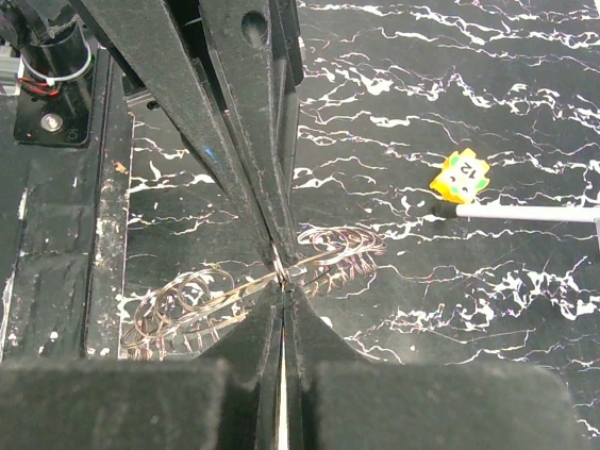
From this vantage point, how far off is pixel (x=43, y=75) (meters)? 0.407 meters
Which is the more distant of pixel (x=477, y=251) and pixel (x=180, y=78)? Pixel (x=477, y=251)
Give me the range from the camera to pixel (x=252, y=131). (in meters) 0.131 meters
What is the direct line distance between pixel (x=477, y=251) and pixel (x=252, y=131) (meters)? 0.426 meters
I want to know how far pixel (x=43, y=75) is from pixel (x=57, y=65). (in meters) 0.023 meters
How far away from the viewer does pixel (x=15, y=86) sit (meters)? 0.423 meters
